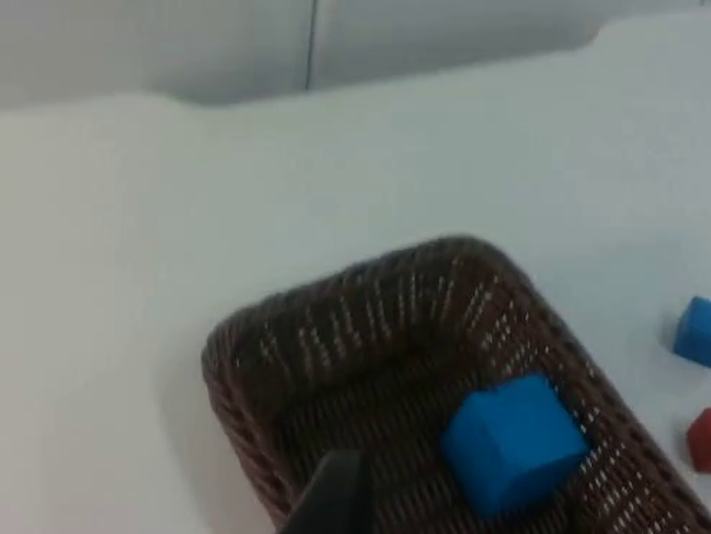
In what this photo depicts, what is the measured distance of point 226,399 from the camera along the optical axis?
44.7cm

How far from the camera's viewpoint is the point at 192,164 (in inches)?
25.05

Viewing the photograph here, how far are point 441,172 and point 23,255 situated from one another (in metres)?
0.295

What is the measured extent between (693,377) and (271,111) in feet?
1.185

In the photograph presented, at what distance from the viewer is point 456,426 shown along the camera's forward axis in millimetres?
477

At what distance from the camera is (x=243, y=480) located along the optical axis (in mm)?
492

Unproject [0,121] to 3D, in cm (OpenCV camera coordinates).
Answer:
(-25.0, -10.3, 64.1)

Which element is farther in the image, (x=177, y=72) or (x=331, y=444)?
(x=177, y=72)

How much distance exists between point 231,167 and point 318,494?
20.74 inches

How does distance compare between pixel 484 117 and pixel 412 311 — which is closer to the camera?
pixel 412 311

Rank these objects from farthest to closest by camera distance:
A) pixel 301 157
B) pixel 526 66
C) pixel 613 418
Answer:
pixel 526 66 → pixel 301 157 → pixel 613 418

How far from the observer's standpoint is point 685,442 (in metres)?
0.539

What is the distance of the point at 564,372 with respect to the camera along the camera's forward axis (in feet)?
1.579

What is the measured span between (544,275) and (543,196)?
7.8 cm

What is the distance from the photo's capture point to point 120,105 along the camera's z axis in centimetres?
66.5

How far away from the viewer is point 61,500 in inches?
18.71

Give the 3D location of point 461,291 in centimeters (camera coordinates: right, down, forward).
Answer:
(6.4, 1.5, 53.1)

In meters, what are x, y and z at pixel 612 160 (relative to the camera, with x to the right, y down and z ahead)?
(0.204, -0.085, 0.696)

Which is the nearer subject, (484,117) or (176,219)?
(176,219)

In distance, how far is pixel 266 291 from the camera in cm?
57.4

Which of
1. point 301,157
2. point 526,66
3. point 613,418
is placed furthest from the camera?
point 526,66

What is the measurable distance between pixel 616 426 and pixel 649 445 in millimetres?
19

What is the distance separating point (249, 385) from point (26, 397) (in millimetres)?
131
